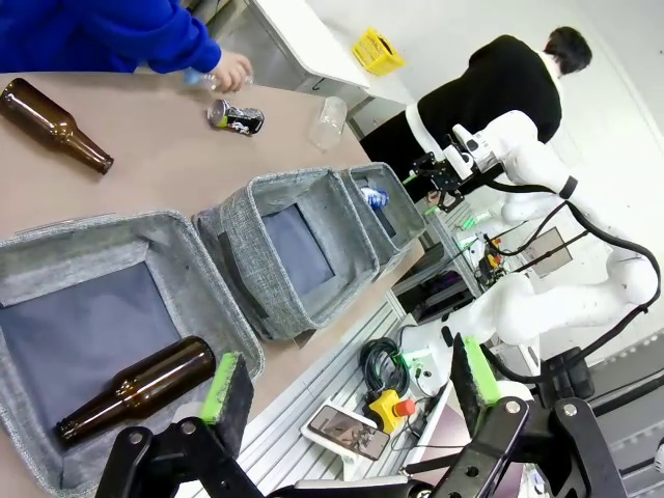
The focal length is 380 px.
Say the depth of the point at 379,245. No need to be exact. It's 807 millimetres away.
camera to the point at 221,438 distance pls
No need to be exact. It's roughly 103 millimetres from the lens.
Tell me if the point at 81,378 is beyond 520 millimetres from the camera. No.
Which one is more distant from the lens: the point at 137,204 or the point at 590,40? The point at 590,40 is the more distant one.
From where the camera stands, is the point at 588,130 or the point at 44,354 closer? The nearer one is the point at 44,354.
